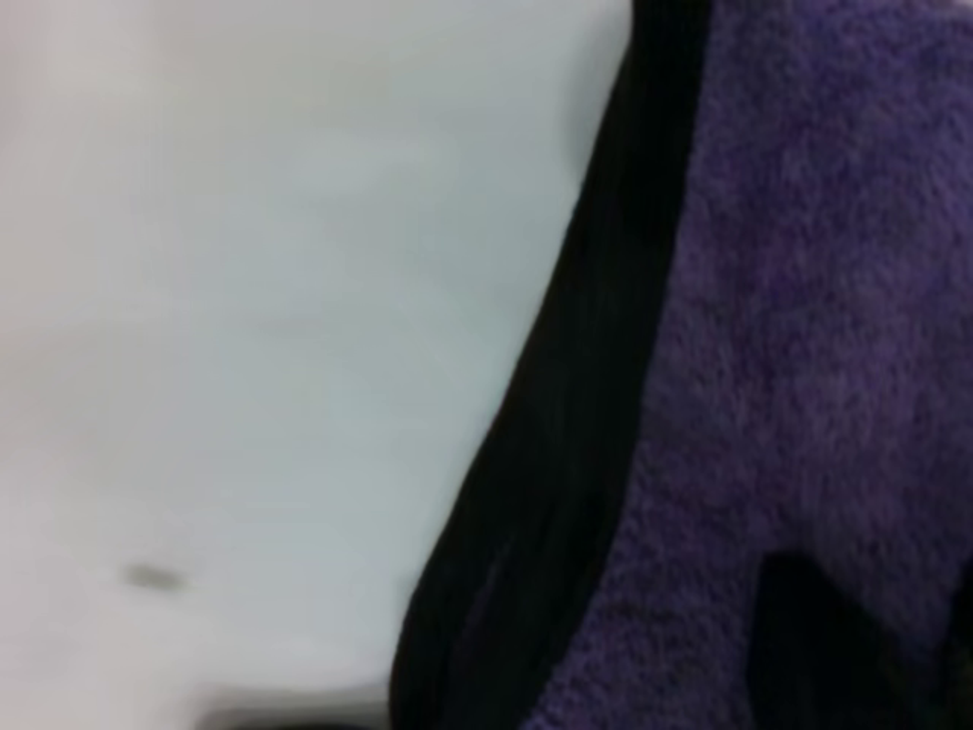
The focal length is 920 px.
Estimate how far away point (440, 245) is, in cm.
12.9
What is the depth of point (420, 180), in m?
0.127
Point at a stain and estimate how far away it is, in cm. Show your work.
Pixel: (146, 577)
Edges: (123, 572), (186, 584)
Span in the image = √((186 − 123)² + (584 − 572)²) = 64 px
Real span ≈ 1.0 cm
Distance = focal length × real span ÷ span in the image = 920 × 1.0 ÷ 64 = 14.4 cm
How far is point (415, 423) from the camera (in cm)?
13.4
